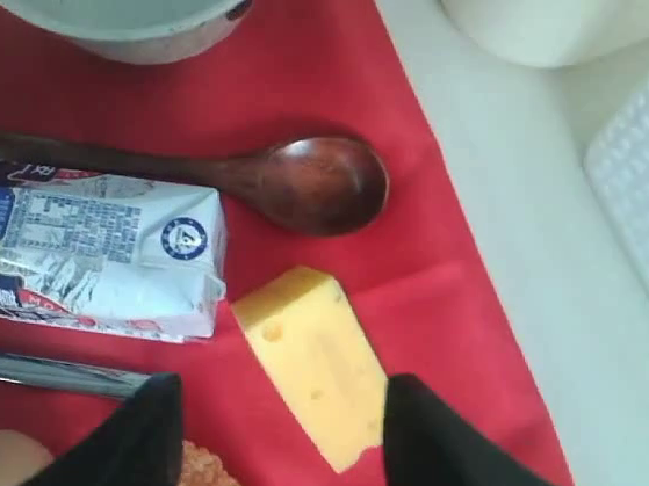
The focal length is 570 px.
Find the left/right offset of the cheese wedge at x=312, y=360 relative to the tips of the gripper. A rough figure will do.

1 cm to the right

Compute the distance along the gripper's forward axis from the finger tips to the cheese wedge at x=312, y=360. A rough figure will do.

6 cm

